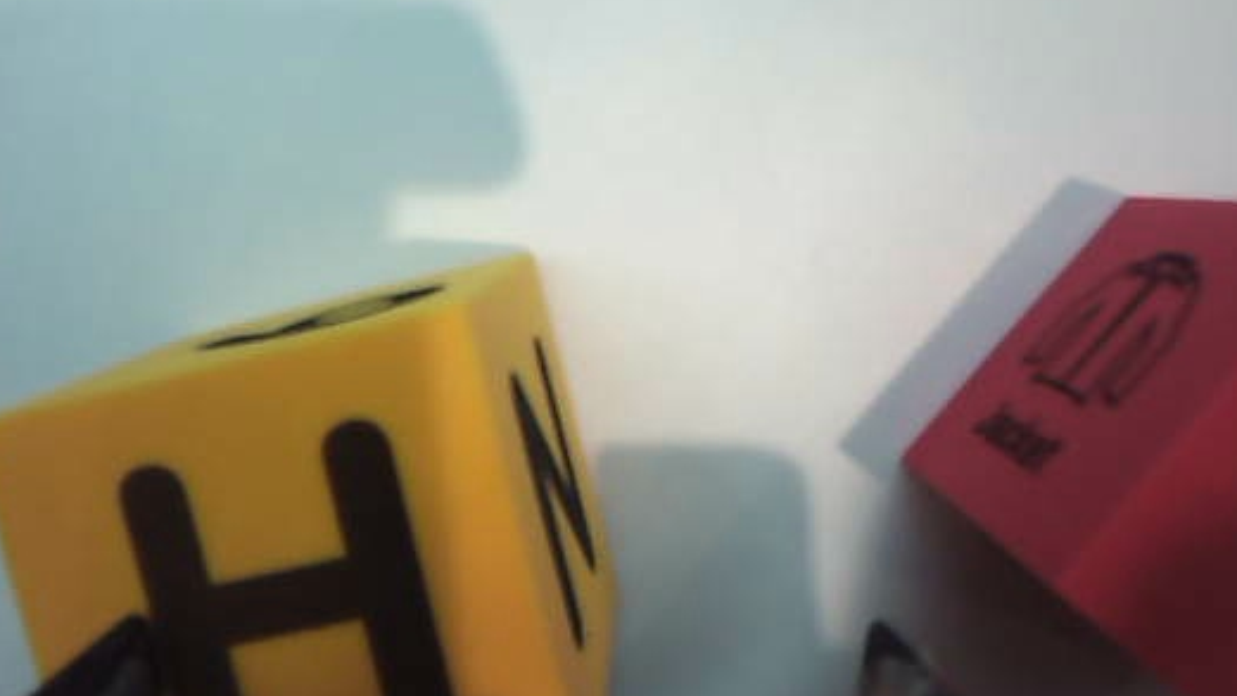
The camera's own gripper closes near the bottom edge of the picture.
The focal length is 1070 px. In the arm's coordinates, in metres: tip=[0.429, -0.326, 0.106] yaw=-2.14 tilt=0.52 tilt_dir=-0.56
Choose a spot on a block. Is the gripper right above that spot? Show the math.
Block: pixel (1143, 443)
Where the gripper would land: (507, 641)
Offset right in the image ≈ 0.065 m
Offset up in the image ≈ 0.018 m
Image right, in the arm's axes = (cos(yaw), sin(yaw)) = (cos(-2.14), sin(-2.14)) = (-0.539, -0.842)
Image up, in the arm's axes = (-sin(yaw), cos(yaw)) = (0.842, -0.539)
Move = offset right × image right + offset up × image up = 0.065 × (-0.539, -0.842) + 0.018 × (0.842, -0.539) = (-0.020, -0.064) m
New position = tip + move = (0.429, -0.326) + (-0.020, -0.064) = (0.409, -0.390) m
Distance to move = √((-0.020)² + (-0.064)²) = 0.067 m
Lined up (within 0.02 m)? 0.067 ≥ 0.02, so no
